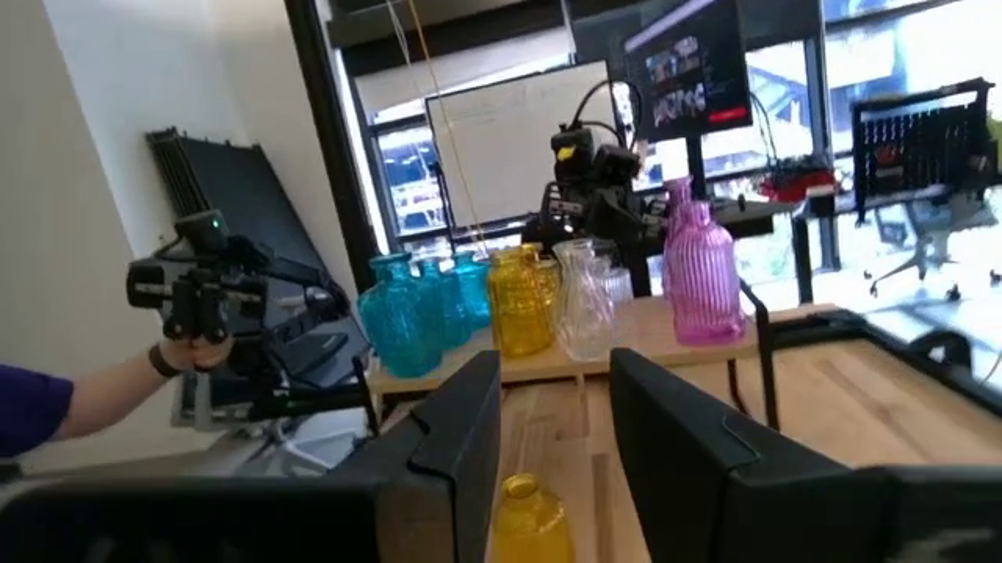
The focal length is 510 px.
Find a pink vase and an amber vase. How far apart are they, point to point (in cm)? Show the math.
Pink vase: at (705, 282), depth ≈ 46.4 cm
Amber vase: at (520, 311), depth ≈ 52.0 cm
Difference in the image plane ≈ 17.0 cm
Depth difference = 52.0 - 46.4 = 5.6 cm
Distance = √(difference in the image plane² + depth difference²) = √(17.0² + 5.6²) = 17.9 cm
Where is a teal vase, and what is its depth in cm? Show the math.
Position in the image: (395, 305)
Edges: (371, 259), (427, 371)
Span in the image = √((427 - 371)² + (371 - 259)²) = 125 px
True span ≈ 13.2 cm
Depth = focal length × true span / span in the image = 510 × 13.2 / 125 = 53.9 cm
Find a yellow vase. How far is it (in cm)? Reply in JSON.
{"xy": [529, 516], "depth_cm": 39.3}
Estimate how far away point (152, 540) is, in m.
0.037
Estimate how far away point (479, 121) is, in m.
3.166
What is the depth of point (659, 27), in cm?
132.9
